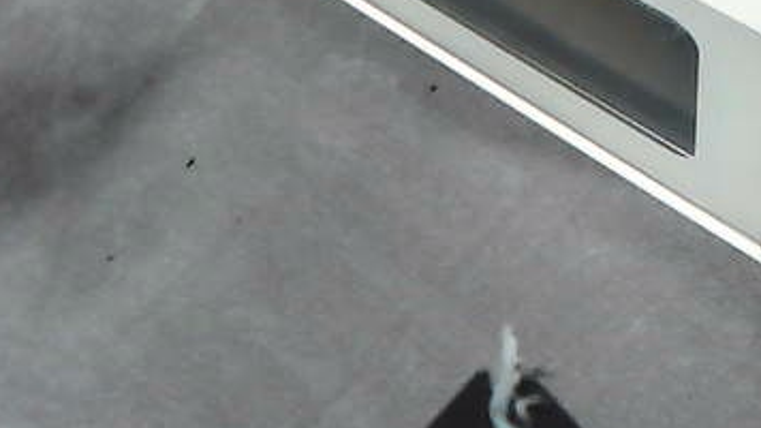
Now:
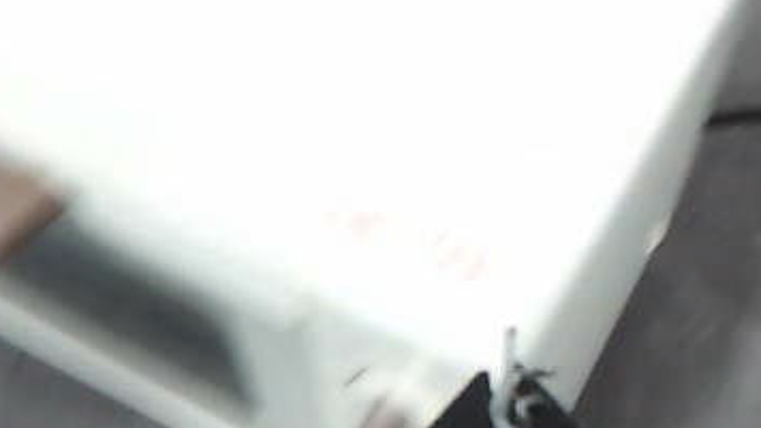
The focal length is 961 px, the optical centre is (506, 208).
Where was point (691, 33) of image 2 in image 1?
out of view
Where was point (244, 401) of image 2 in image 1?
[676, 137]
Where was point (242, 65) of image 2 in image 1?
out of view
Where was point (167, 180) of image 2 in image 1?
out of view
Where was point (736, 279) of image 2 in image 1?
out of view
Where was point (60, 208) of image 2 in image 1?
out of view
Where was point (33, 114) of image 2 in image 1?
out of view
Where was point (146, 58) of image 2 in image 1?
out of view
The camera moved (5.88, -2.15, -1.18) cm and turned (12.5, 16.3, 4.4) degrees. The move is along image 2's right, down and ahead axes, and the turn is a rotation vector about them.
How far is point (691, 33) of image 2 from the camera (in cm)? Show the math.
In image 1: out of view, so can't triangulate
Estimated depth ≈ 30.7 cm
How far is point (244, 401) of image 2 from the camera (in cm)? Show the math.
In image 1: (676, 137)
Lens distortion: small
Corrected for the turn = (676, 137) rotated by (-12.5, -16.3, -4.4) degrees = (402, 346)
Disparity in x = 402 − 244 = 158 px
Pixels from centre = 402 − 506 = -104 px
Depth = (focal length × move right − pixels from centre × move ahead) / disparity = (961 × 5.88 − (-104) × (-1.18)) / 158 = (5650.68 − 122.72) / 158 = 5527.96 / 158 = 35.0 cm
